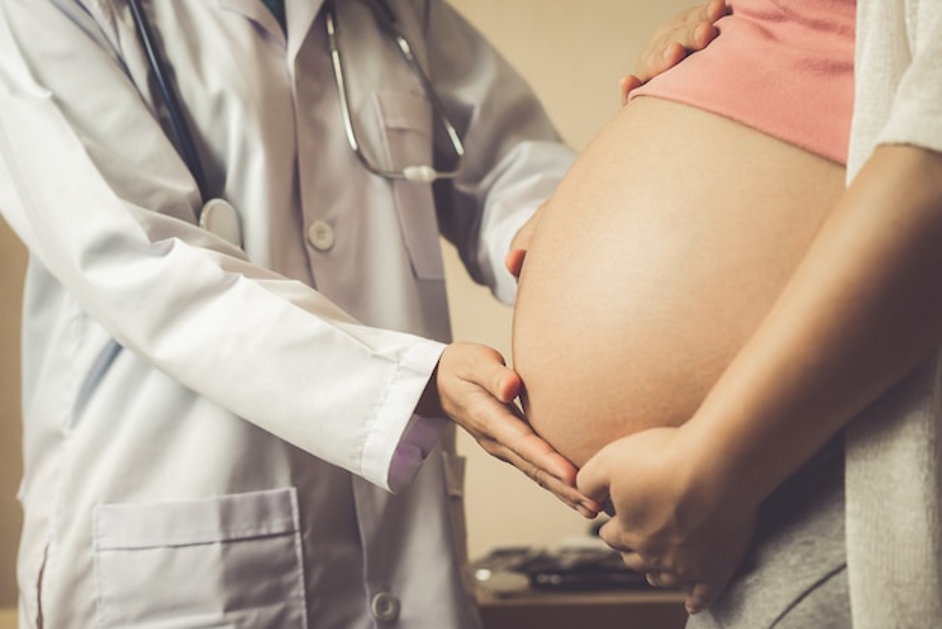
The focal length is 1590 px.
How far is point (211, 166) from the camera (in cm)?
105.5
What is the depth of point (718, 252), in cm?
75.4
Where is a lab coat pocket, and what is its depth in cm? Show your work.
Position in the image: (408, 193)
Edge pixels: (399, 92), (428, 279)
Apparent size = √((428 − 399)² + (279 − 92)²) = 189 px
Real size ≈ 13.5 cm
Distance from the camera = focal length × real size ÷ apparent size = 1590 × 13.5 ÷ 189 = 113.6 cm
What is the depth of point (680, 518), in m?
0.73
